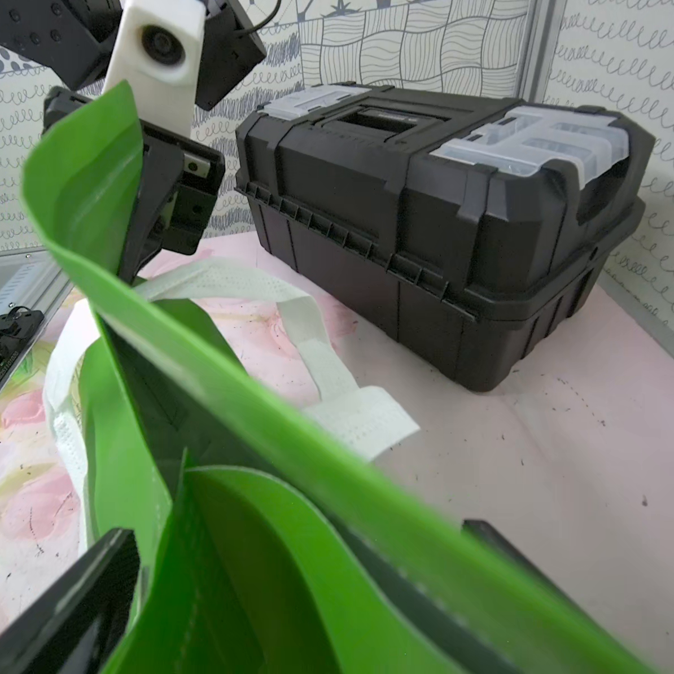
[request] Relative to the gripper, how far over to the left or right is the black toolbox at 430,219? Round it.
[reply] Approximately 10 centimetres right.
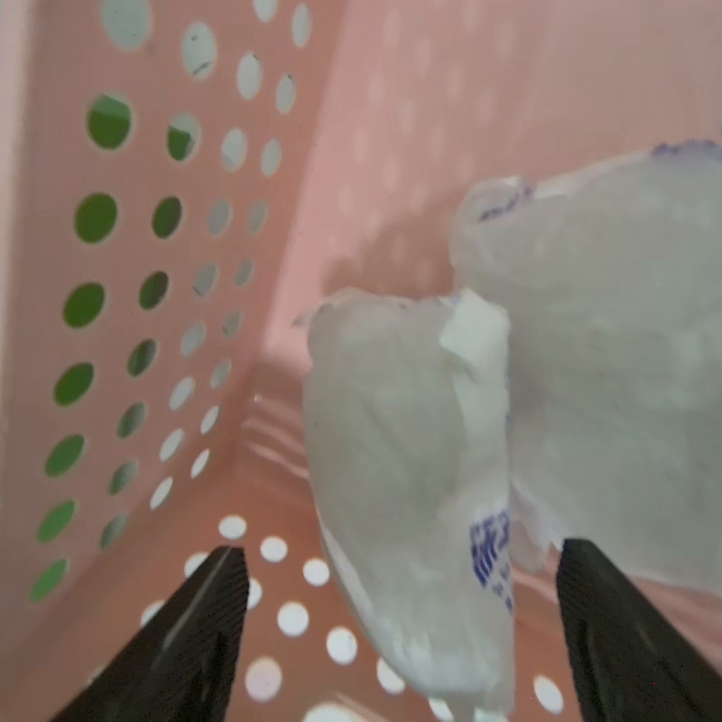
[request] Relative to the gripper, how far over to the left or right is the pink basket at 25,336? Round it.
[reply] Approximately 6 centimetres left.
